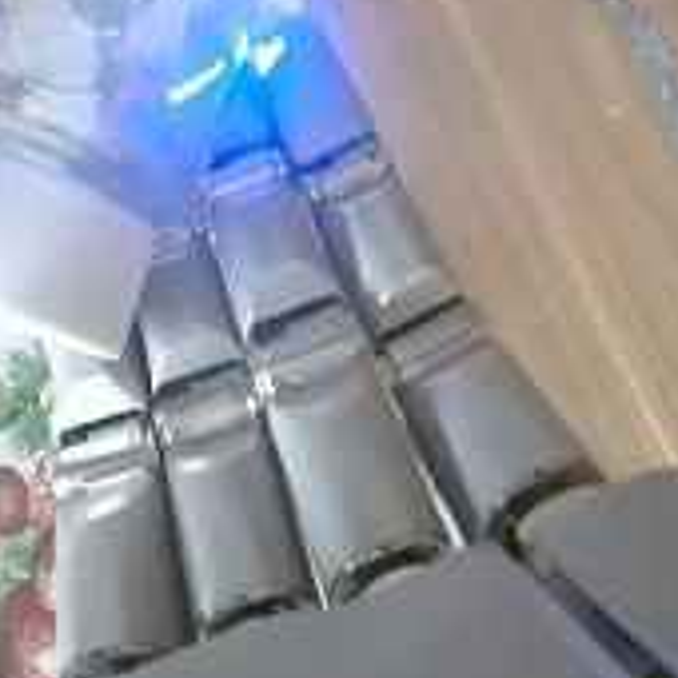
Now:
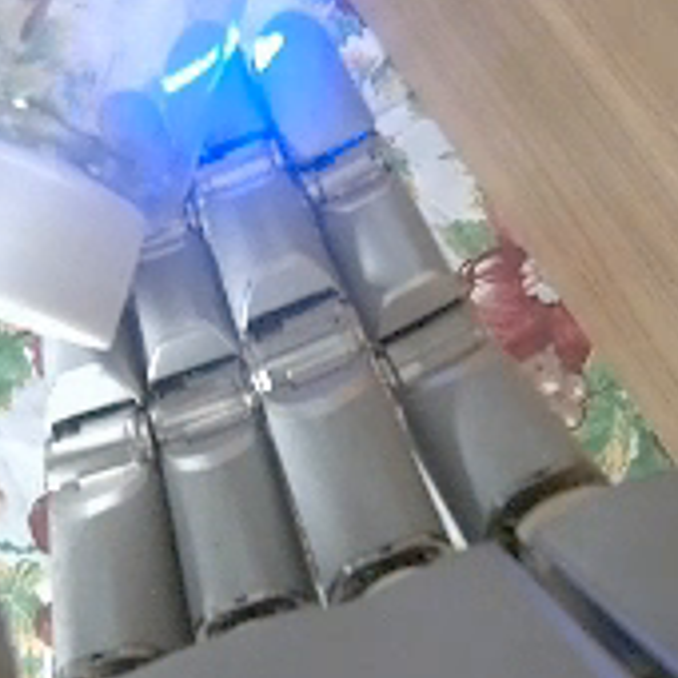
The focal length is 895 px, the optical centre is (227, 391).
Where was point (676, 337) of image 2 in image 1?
[523, 340]
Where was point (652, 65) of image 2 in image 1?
[527, 75]
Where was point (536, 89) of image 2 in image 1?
[429, 76]
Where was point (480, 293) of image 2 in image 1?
hidden
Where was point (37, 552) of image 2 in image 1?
out of view
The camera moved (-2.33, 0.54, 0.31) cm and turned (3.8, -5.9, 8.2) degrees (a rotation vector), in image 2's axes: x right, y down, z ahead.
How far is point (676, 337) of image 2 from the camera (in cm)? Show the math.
Match in image 1: (523, 340)
Lens distortion: small
Corrected for the turn = (523, 340) rotated by (-3.8, 5.9, -8.2) degrees = (621, 348)
Parallax in x = 621 − 676 = -55 px
Pixels from centre = 621 − 227 = 394 px
Depth = (focal length × move right − pixels from centre × move ahead) ÷ parallax = (895 × (-2.33) − 394 × 0.31) ÷ (-55) = (-2085.35 − 122.14) ÷ (-55) = -2207.49 ÷ (-55) = 40.1 cm
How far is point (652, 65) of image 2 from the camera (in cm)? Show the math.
Match in image 1: (527, 75)
Lens distortion: small, but non-square pixels can throw off triangulation
Estimated depth ≈ 32.2 cm
